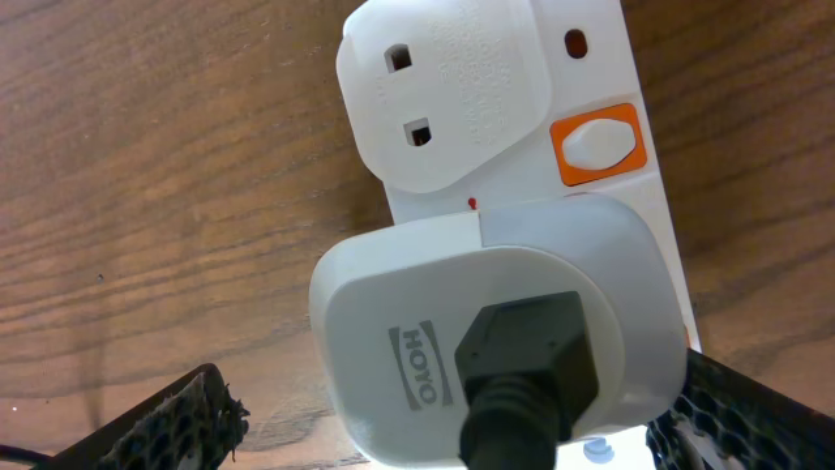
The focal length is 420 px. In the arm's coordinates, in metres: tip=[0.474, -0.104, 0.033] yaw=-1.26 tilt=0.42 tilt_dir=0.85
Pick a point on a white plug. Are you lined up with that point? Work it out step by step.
White plug: pixel (379, 327)
Going straight down, the gripper lands at: (412, 388)
Error right in the image ~ -0.002 m
Error up in the image ~ 0.019 m
Image right, in the arm's axes = (cos(yaw), sin(yaw)) = (cos(-1.26), sin(-1.26)) = (0.306, -0.952)
Image up, in the arm's axes = (-sin(yaw), cos(yaw)) = (0.952, 0.306)
Move = error right * image right + error up * image up = -0.002 * (0.306, -0.952) + 0.019 * (0.952, 0.306) = (0.017, 0.008) m
Goal = tip + move = (0.474, -0.104) + (0.017, 0.008) = (0.491, -0.096) m
Length of the move = sqrt(0.017**2 + 0.008**2) = 0.019 m
Lined up (within 0.02 m)? 0.019 < 0.02, so yes
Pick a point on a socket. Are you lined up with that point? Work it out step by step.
Socket: pixel (613, 78)
Going straight down, the gripper lands at: (412, 388)
Error right in the image ~ 0.044 m
Error up in the image ~ 0.071 m
Image right, in the arm's axes = (cos(yaw), sin(yaw)) = (cos(-1.26), sin(-1.26)) = (0.306, -0.952)
Image up, in the arm's axes = (-sin(yaw), cos(yaw)) = (0.952, 0.306)
Move = error right * image right + error up * image up = 0.044 * (0.306, -0.952) + 0.071 * (0.952, 0.306) = (0.081, -0.020) m
Goal = tip + move = (0.474, -0.104) + (0.081, -0.020) = (0.555, -0.124) m
Length of the move = sqrt(0.081**2 + (-0.020)**2) = 0.083 m
Lined up (within 0.02 m)? 0.083 >= 0.02, so no
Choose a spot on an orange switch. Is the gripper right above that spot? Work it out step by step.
Orange switch: pixel (599, 144)
Going straight down, the gripper lands at: (412, 388)
Error right in the image ~ 0.041 m
Error up in the image ~ 0.055 m
Image right, in the arm's axes = (cos(yaw), sin(yaw)) = (cos(-1.26), sin(-1.26)) = (0.306, -0.952)
Image up, in the arm's axes = (-sin(yaw), cos(yaw)) = (0.952, 0.306)
Move = error right * image right + error up * image up = 0.041 * (0.306, -0.952) + 0.055 * (0.952, 0.306) = (0.065, -0.022) m
Goal = tip + move = (0.474, -0.104) + (0.065, -0.022) = (0.539, -0.126) m
Length of the move = sqrt(0.065**2 + (-0.022)**2) = 0.069 m
Lined up (within 0.02 m)? 0.069 >= 0.02, so no
